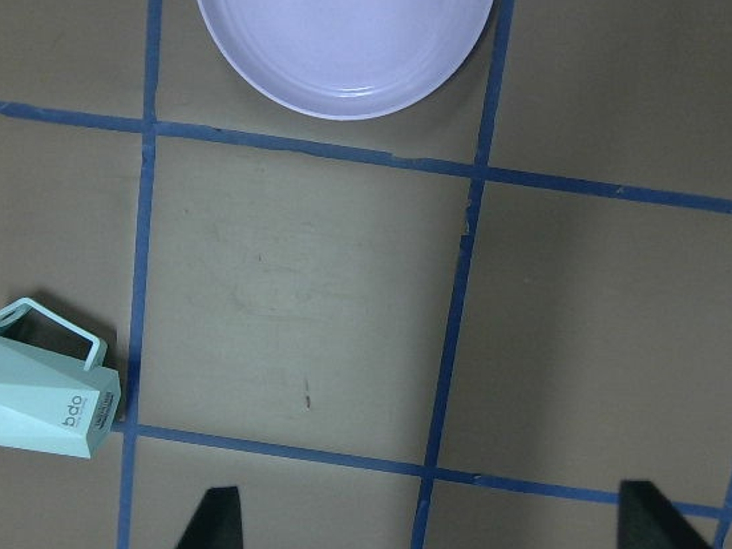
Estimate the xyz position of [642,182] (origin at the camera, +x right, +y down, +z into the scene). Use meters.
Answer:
(0.199, -0.066, 0.440)

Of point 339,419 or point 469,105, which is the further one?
point 339,419

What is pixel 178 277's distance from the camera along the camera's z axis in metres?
0.472

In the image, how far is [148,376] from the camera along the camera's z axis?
0.489 m

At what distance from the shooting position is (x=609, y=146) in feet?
1.431

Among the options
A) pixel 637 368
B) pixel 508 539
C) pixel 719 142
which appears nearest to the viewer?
pixel 719 142

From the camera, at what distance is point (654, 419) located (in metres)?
0.473

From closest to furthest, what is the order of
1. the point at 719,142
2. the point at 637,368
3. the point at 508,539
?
the point at 719,142 → the point at 637,368 → the point at 508,539

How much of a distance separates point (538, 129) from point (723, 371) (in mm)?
233

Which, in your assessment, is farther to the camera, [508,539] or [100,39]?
[508,539]

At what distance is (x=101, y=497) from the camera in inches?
20.13

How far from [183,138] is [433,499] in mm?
339

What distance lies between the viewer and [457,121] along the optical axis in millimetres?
438

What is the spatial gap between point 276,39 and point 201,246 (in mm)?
159

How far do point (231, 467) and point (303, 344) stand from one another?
0.394ft

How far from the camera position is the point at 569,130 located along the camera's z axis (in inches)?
17.15

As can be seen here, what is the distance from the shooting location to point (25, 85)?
0.450m

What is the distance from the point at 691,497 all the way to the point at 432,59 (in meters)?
0.394

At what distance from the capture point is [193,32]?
43.6cm

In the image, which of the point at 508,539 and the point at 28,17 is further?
the point at 508,539

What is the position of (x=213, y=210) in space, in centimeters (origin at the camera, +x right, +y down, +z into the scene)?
(-11.3, -4.7, 46.0)

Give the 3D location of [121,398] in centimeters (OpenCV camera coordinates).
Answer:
(-19.4, 9.8, 49.3)

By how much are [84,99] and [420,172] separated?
249mm
